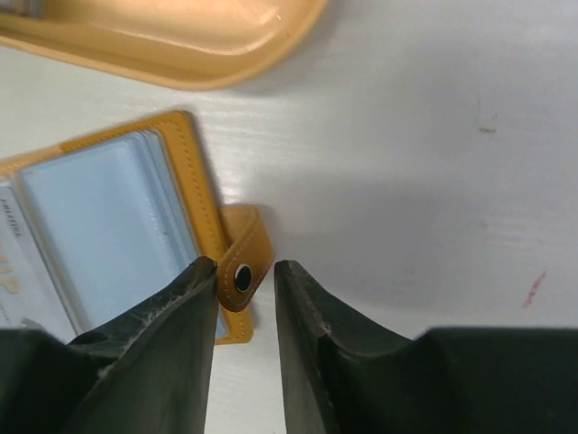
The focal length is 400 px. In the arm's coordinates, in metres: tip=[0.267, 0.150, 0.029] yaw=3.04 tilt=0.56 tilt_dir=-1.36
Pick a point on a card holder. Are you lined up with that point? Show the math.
Card holder: pixel (192, 229)
Going straight down, the gripper lands at: (246, 267)
Offset right in the image ≈ -0.026 m
Offset up in the image ≈ 0.008 m
Image right, in the arm's axes = (cos(yaw), sin(yaw)) = (cos(3.04), sin(3.04)) = (-0.995, 0.101)
Image up, in the arm's axes = (-sin(yaw), cos(yaw)) = (-0.101, -0.995)
Move = offset right · image right + offset up · image up = -0.026 · (-0.995, 0.101) + 0.008 · (-0.101, -0.995) = (0.025, -0.011) m
New position = tip + move = (0.267, 0.150) + (0.025, -0.011) = (0.292, 0.139) m
Length of the move = √(0.025² + (-0.011)²) = 0.027 m
Lined up (within 0.02 m)? 0.027 ≥ 0.02, so no
